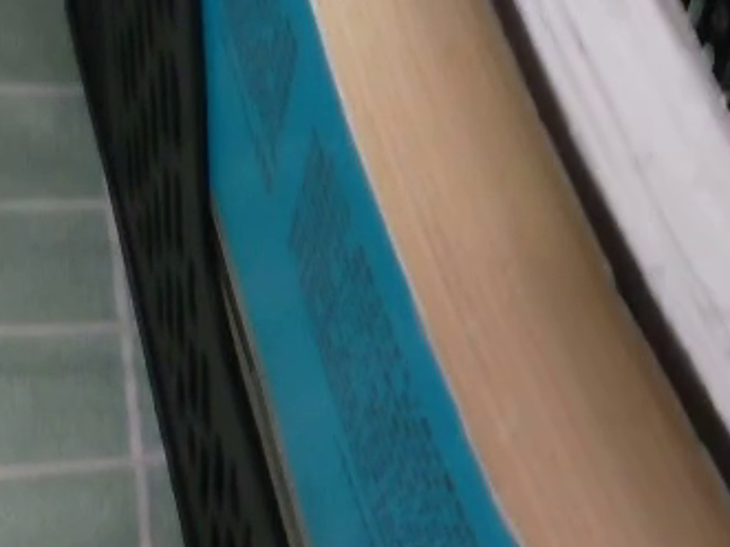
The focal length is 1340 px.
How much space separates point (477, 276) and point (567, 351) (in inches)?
0.53

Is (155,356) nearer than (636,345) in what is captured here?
No

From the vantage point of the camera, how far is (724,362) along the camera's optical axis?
141 millimetres

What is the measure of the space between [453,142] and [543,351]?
0.028 m

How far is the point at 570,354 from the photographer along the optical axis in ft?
0.483

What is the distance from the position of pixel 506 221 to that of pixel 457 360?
1.8cm

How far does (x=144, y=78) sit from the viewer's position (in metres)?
0.332

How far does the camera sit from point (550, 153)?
158mm

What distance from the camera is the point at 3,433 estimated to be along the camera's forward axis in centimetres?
39.4

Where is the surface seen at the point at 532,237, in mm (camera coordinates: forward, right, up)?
(153, 19, 4)

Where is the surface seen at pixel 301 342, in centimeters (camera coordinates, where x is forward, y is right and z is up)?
(22.5, -1.1, -1.2)

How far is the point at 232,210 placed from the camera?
10.39 inches

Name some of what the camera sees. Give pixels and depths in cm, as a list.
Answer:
- cream page block (499, 232): 15.4 cm

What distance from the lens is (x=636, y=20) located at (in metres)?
0.156

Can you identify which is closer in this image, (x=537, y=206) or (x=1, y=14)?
(x=537, y=206)

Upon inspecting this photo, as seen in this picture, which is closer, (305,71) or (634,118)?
(634,118)

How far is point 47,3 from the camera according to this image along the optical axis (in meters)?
0.462
